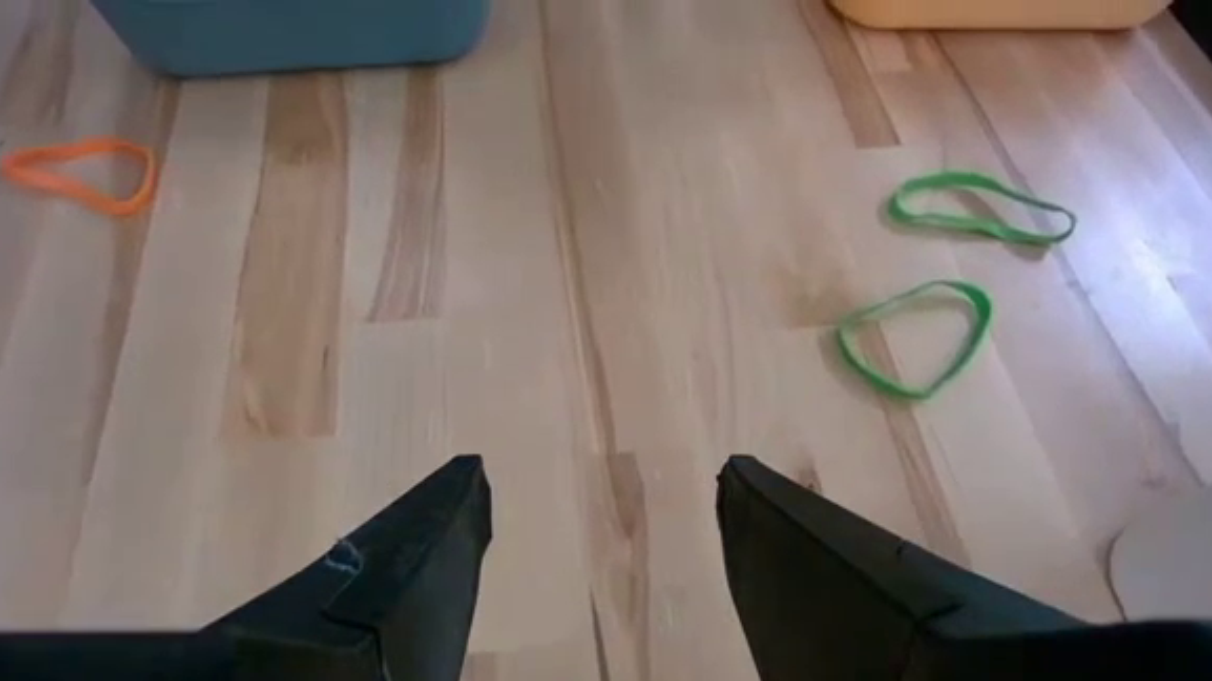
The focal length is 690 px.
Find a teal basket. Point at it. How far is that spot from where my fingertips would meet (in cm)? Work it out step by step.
Where the fingertips would meet: at (616, 489), depth ≈ 10.9 cm
Teal basket: at (196, 38), depth ≈ 31.7 cm
Forward = object depth - fingertip depth = 31.7 - 10.9 = 20.8 cm
Right of the fingertips ≈ -17.6 cm
Down from the fingertips ≈ -17.4 cm
Straight-line distance = √(forward² + right² + down²) = √(20.8² + (-17.6)² + (-17.4)²) = 32.3 cm
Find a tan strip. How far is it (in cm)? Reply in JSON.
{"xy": [284, 349], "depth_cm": 27.1}
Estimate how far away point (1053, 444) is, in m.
0.254
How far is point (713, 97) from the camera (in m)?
0.340
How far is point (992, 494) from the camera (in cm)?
24.4
